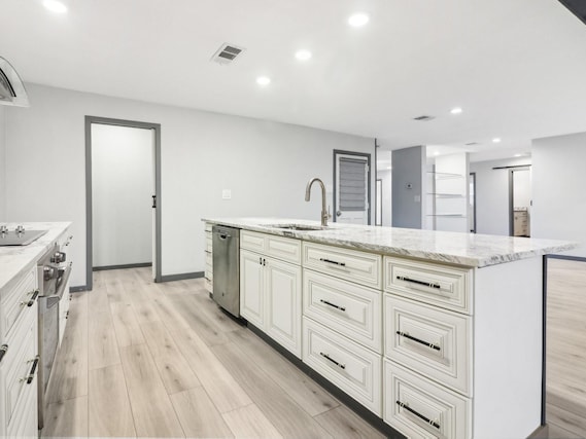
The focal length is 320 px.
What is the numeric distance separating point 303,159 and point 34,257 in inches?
190

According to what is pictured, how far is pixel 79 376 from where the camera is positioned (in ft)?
6.24

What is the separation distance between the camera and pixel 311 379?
75.5 inches

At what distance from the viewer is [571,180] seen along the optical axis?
6270mm

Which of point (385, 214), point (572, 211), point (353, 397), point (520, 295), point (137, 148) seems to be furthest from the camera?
point (385, 214)

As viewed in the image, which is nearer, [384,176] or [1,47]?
[1,47]

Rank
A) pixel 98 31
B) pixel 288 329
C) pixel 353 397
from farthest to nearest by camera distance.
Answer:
pixel 98 31, pixel 288 329, pixel 353 397

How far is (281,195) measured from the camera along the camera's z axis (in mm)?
5422

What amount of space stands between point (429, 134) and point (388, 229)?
4.79m

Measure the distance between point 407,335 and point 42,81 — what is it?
4270 mm

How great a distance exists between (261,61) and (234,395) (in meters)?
2.76

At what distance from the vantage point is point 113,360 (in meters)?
2.13

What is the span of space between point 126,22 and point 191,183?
7.68ft

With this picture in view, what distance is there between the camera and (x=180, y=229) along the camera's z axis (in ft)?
14.4

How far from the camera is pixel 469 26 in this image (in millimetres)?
2482

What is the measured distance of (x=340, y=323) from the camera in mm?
1656

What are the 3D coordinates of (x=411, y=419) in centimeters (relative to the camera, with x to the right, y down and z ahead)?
(48, 81, 132)

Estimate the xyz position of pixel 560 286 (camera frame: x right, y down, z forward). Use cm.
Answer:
(345, 87, 431)

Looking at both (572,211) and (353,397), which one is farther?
(572,211)

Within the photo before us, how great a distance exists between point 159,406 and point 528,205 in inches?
461

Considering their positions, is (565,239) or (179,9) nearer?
(179,9)

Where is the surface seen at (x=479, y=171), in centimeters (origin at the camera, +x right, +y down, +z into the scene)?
(548, -142, 973)

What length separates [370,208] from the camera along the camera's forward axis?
6.66 metres
